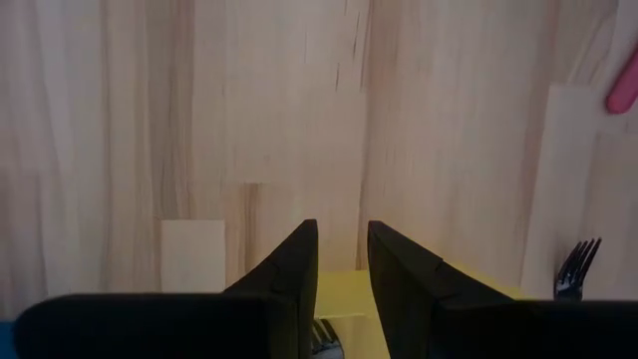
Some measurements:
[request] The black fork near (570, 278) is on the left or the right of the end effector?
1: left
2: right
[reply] 2
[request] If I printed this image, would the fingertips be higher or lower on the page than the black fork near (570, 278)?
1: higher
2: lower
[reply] 1
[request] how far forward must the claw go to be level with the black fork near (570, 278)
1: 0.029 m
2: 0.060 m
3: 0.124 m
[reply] 3
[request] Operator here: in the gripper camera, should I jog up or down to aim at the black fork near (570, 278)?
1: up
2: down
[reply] 2
